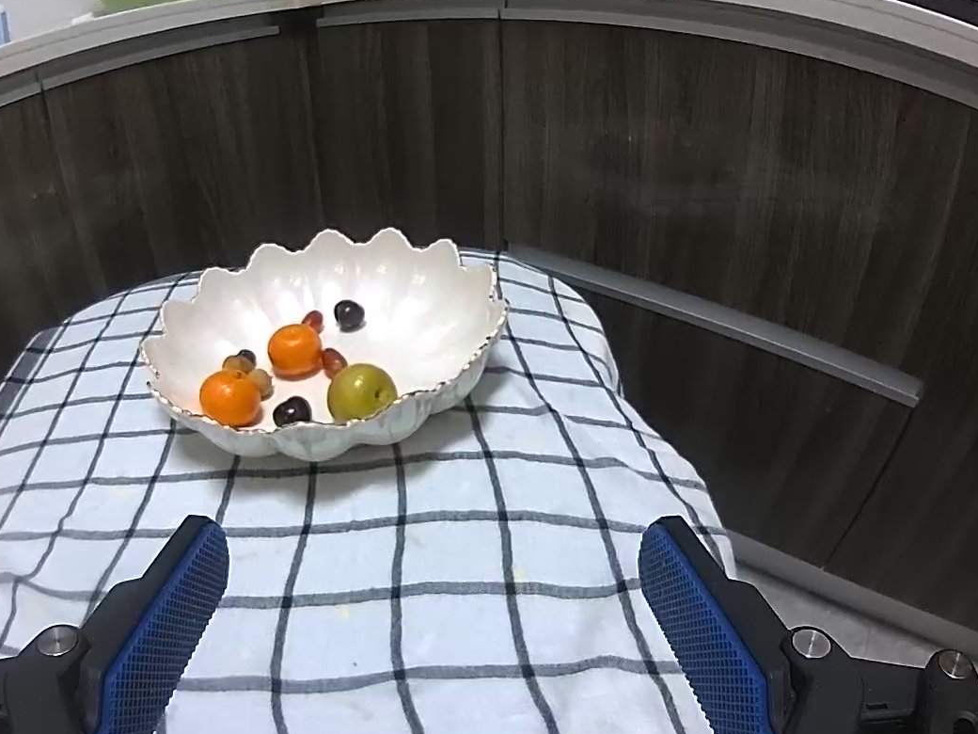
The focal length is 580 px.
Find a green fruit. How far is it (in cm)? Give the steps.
Pixel: (365, 389)
Opposite edges: (327, 403), (390, 378)
Size in the image = sqrt((390 - 327)**2 + (403 - 378)**2) = 68 px
True size ~ 4.6 cm
Depth = focal length * true size / size in the image = 580 * 4.6 / 68 = 39.2 cm
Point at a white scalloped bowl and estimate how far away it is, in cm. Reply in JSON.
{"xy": [437, 312], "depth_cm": 51.0}
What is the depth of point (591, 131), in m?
0.64
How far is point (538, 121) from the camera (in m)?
0.67
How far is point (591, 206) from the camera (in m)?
0.69
